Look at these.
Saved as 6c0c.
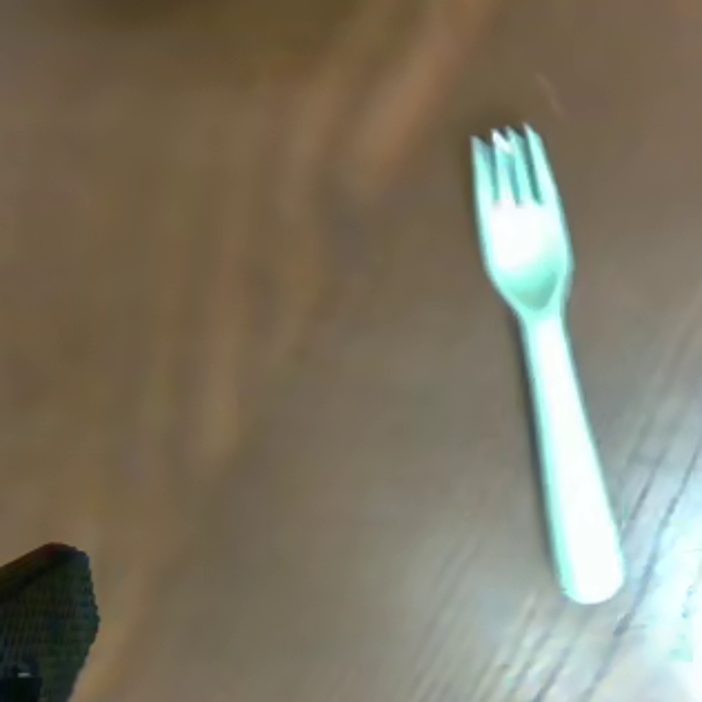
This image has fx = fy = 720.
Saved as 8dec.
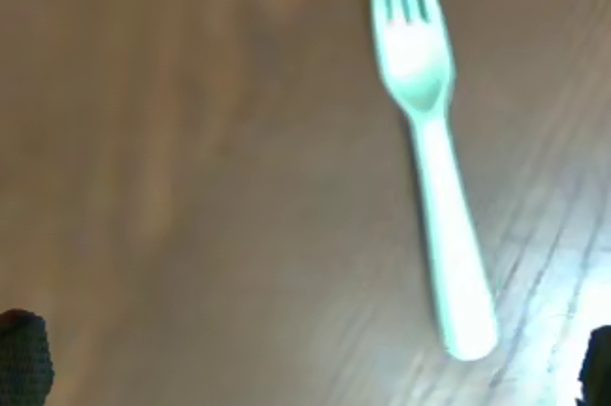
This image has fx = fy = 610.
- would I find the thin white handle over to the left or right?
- right
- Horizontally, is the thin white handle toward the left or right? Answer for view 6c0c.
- right
